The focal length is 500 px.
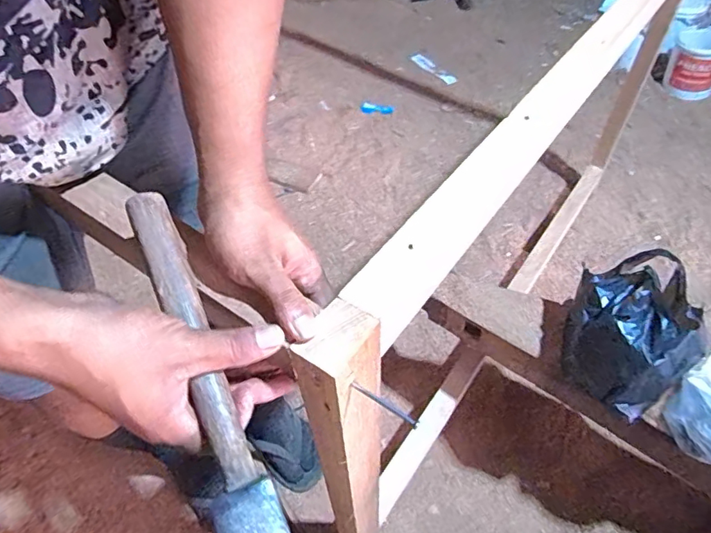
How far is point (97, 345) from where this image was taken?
0.303m

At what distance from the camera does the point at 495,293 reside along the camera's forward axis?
0.845 meters

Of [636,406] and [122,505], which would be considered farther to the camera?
[122,505]

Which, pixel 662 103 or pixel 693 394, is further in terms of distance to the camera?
pixel 662 103

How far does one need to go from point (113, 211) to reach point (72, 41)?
0.132 meters

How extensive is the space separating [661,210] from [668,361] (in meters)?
0.976

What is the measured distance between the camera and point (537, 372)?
2.536 feet

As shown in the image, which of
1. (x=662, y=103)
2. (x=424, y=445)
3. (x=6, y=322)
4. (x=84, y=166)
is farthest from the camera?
(x=662, y=103)

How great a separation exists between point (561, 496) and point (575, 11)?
2290 mm

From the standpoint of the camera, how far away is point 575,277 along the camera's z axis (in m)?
1.261

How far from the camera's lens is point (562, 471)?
0.934m

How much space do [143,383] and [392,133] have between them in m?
1.567

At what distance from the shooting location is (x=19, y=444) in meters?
1.068

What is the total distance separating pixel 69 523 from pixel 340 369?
2.912ft

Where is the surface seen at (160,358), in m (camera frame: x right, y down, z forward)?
(-0.117, 0.056, 0.314)

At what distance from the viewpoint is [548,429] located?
39.04 inches

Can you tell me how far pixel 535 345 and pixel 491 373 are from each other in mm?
350

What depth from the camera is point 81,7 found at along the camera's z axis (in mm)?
390

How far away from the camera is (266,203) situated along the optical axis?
378 mm

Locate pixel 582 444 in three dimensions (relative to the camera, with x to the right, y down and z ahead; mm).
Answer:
(451, 351, 961)

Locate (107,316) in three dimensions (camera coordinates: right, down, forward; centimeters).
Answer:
(-14.4, 2.9, 30.8)

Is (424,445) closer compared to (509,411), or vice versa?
(424,445)

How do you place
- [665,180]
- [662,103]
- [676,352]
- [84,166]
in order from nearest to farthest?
[84,166] → [676,352] → [665,180] → [662,103]
